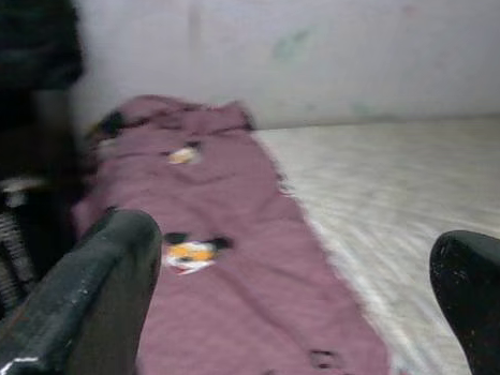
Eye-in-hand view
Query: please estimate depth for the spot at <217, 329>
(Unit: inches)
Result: Roughly 23.3 inches
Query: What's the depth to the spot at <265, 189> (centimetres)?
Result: Roughly 98.1 centimetres
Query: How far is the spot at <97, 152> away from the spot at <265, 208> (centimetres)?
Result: Roughly 60.2 centimetres
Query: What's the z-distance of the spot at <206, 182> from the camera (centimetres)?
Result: Roughly 101.1 centimetres
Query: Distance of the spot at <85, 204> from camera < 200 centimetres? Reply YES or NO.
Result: YES
